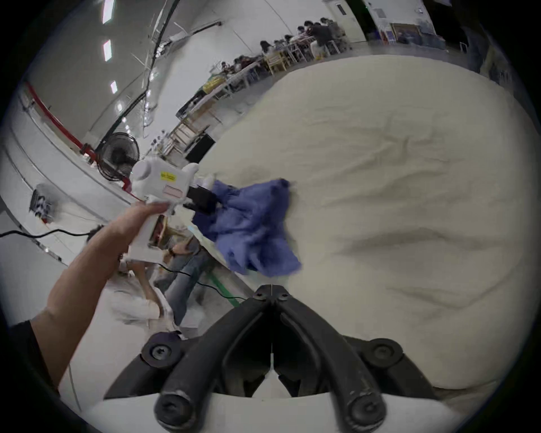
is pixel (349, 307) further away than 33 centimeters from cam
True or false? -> False
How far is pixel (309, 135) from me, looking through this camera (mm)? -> 420 millimeters
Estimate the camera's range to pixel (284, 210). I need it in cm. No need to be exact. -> 33 centimeters
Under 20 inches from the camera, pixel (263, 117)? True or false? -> False
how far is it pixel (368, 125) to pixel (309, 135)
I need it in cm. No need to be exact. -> 17 centimeters
